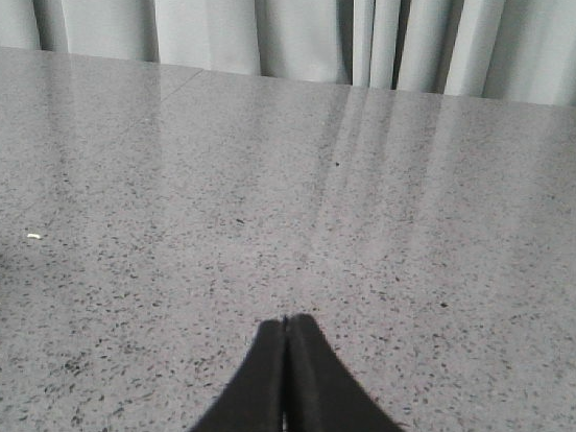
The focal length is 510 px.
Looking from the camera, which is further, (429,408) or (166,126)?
(166,126)

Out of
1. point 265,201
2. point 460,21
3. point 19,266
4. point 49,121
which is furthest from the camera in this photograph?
point 460,21

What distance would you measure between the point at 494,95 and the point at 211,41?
0.36 meters

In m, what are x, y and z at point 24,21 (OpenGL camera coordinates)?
(-0.334, 0.246, -0.655)

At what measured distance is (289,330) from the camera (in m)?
0.10

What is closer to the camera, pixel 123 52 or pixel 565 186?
pixel 565 186

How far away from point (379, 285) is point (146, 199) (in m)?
0.16

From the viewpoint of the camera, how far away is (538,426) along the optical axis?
0.19 m

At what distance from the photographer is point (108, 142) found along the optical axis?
40.7 centimetres

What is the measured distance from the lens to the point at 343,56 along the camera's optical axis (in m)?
0.66

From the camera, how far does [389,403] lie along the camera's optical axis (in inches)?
7.80

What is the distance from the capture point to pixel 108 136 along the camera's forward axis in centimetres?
41.9

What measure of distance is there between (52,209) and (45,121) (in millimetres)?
163

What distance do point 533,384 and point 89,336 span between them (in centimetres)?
18.6

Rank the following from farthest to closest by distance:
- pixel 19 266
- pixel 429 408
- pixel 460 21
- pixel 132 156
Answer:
pixel 460 21, pixel 132 156, pixel 19 266, pixel 429 408

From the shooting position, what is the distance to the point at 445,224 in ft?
1.08

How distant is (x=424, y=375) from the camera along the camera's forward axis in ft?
0.70

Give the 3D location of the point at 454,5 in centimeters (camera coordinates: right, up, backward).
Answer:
(19.4, 24.5, -59.9)

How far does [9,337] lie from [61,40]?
565 mm

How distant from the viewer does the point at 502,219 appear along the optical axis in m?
0.34

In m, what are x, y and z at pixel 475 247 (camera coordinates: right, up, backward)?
(0.111, -0.019, -0.305)

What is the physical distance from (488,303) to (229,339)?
132 millimetres

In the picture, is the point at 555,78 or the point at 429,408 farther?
the point at 555,78
